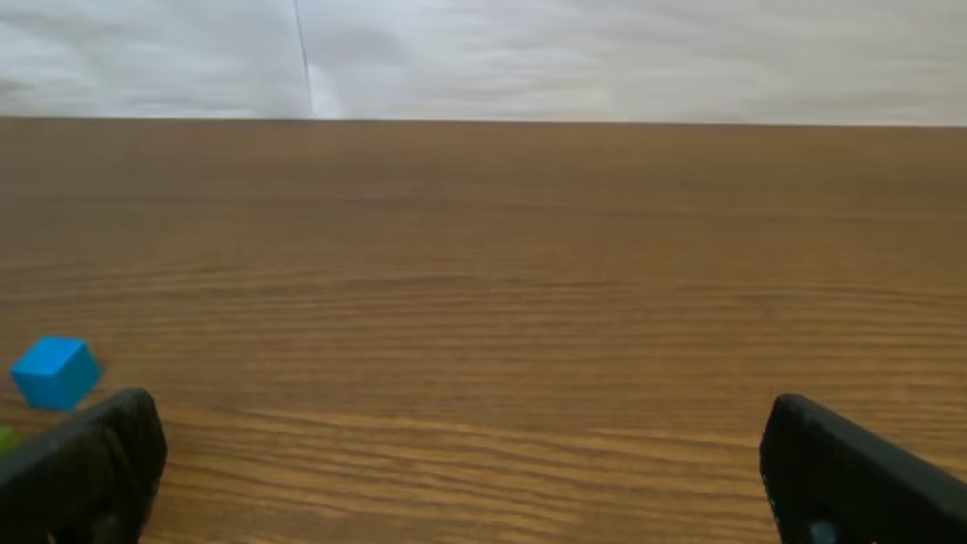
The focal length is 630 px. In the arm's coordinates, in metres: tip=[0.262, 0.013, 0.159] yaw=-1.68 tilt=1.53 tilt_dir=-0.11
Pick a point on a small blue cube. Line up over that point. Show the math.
Small blue cube: pixel (54, 371)
Spot straight below the gripper: below the picture
Offset right in the picture ~ -0.217 m
Offset up in the picture ~ 0.165 m
Picture right, in the arm's axes = (cos(yaw), sin(yaw)) = (cos(-1.68), sin(-1.68)) = (-0.109, -0.994)
Picture up, in the arm's axes = (-sin(yaw), cos(yaw)) = (0.994, -0.109)
Move = offset right * picture right + offset up * picture up = -0.217 * (-0.109, -0.994) + 0.165 * (0.994, -0.109) = (0.188, 0.198) m
Target = tip + move = (0.262, 0.013) + (0.188, 0.198) = (0.450, 0.211) m
Distance to move = sqrt(0.188**2 + 0.198**2) = 0.273 m
Lined up already (within 0.02 m)? 0.273 >= 0.02, so no
